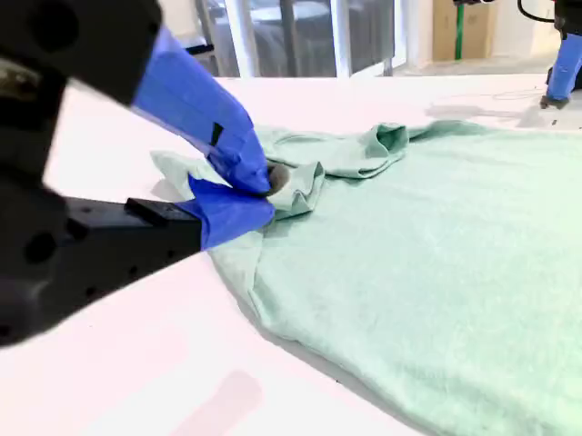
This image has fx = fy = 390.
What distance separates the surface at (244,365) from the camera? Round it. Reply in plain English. The depth is 6in.
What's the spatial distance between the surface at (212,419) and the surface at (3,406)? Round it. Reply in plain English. I get 3in.
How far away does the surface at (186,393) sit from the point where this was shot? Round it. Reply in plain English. About 6in from the camera.
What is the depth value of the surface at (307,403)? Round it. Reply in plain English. I'd estimate 5in.
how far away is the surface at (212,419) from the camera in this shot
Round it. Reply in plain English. Close to 5in.
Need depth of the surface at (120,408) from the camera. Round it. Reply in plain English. 6in or so.
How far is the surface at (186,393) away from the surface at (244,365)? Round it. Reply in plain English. It comes to 1in.
